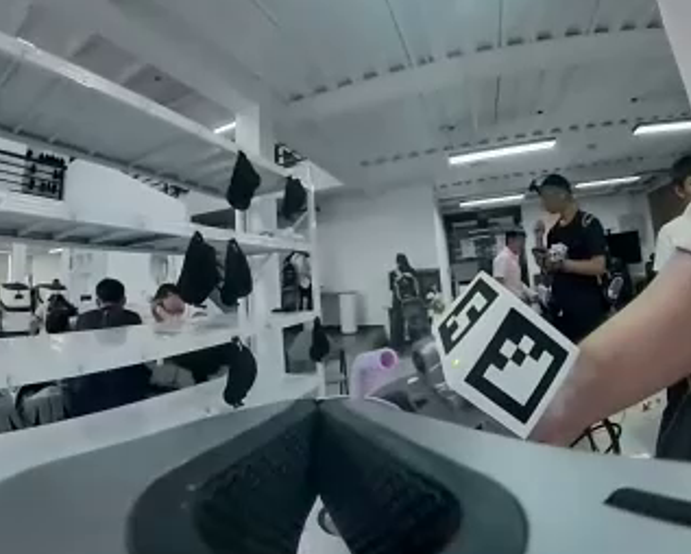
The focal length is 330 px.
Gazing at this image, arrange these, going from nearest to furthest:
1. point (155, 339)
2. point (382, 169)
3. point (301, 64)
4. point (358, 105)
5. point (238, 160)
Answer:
1. point (155, 339)
2. point (238, 160)
3. point (301, 64)
4. point (358, 105)
5. point (382, 169)

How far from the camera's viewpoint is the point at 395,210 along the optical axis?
5.00 meters

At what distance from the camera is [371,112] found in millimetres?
2951

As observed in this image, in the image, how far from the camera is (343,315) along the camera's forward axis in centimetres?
515.6

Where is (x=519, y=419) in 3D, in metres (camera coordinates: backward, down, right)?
(-0.169, 0.081, 0.097)

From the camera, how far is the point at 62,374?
2.145 ft

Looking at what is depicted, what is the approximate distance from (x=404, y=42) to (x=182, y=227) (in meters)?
1.99

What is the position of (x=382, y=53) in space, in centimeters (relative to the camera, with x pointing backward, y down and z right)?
(-204.6, -160.6, 29.3)

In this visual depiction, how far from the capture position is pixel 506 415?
169 millimetres

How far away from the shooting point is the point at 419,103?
2835 mm

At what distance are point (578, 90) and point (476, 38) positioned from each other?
1.48 metres

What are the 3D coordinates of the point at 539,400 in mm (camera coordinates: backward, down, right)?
(-171, 72, 110)

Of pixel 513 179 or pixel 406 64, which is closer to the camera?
pixel 406 64

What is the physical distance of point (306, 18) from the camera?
1633 mm

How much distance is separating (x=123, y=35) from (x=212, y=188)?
1.03 metres

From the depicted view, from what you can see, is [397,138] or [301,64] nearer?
[301,64]

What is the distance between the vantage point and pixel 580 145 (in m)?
3.80

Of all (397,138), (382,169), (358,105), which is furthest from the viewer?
(382,169)

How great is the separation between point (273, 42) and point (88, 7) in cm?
117.4

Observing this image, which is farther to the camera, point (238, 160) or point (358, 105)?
point (358, 105)

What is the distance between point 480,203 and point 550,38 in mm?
3435

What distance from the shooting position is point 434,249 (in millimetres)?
5055

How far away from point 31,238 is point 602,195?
6897 millimetres
